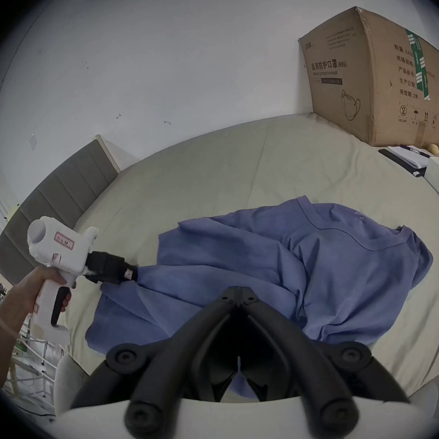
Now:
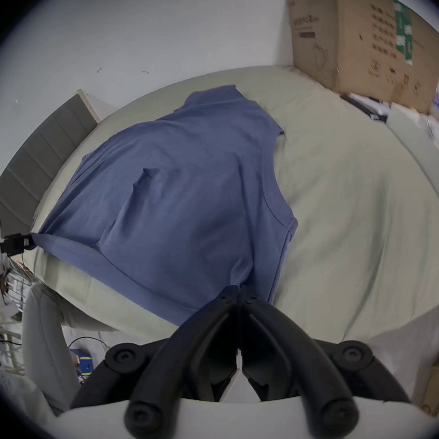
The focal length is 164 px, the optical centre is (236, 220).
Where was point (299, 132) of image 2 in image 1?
[375, 214]
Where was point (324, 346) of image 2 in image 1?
on the gripper
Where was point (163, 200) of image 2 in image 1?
hidden
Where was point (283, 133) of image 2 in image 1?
[363, 217]
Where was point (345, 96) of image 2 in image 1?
[384, 150]
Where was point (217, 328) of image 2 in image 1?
on the gripper
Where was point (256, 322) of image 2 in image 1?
on the gripper
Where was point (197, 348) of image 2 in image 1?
on the gripper
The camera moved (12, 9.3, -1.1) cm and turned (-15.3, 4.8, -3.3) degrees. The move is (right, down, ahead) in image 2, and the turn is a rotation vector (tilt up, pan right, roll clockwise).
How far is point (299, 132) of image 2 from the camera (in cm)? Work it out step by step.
Same point in image 1: (375, 214)
Lens distortion: too large to triangulate
Estimated depth ≈ 24.6 cm
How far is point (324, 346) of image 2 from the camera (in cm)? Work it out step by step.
Same point in image 1: it moves with the camera, so can't triangulate
Estimated depth ≈ 5.0 cm
